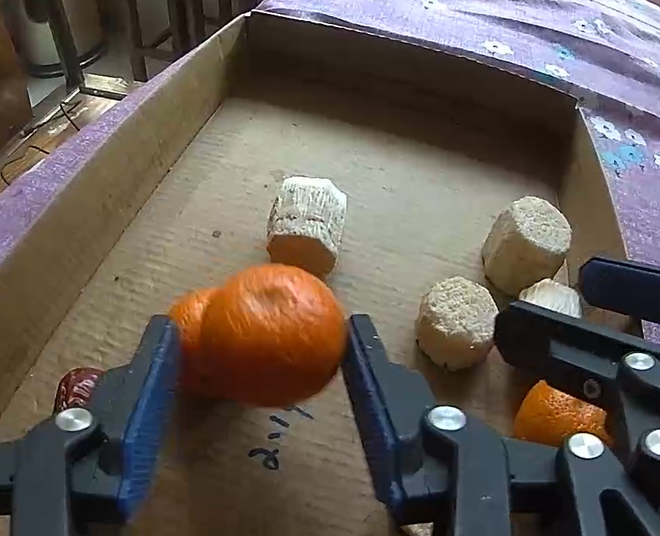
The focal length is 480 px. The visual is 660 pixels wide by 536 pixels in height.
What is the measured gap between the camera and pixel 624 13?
501 mm

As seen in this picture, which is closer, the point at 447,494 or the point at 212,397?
the point at 447,494

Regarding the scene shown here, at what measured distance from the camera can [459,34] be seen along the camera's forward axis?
14.26 inches

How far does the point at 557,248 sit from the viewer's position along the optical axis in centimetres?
17.0

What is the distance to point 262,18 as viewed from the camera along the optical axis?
0.244 m

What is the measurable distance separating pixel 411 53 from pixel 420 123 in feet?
0.130

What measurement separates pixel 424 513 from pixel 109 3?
2.109 m

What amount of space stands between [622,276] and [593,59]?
1.073 feet

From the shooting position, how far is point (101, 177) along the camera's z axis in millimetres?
165

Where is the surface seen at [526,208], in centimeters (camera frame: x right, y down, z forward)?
(8.1, -2.2, 18.2)

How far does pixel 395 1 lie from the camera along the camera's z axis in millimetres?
375

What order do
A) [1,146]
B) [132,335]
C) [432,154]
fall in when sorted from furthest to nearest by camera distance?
1. [1,146]
2. [432,154]
3. [132,335]

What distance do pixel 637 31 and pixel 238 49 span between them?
0.515m

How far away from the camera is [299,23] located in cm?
24.3

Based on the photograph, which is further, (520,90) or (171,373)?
(520,90)

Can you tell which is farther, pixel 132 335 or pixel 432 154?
pixel 432 154

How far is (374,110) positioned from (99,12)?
1.944 metres

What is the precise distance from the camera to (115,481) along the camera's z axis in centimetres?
6.8

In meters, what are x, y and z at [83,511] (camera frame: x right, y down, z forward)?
(-0.039, 0.042, 0.064)

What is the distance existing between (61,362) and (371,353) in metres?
0.111

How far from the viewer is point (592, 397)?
0.100 m

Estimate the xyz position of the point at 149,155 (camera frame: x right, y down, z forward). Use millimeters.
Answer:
(-79, -48, 193)

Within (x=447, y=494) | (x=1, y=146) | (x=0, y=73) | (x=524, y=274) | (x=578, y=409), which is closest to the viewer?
(x=447, y=494)
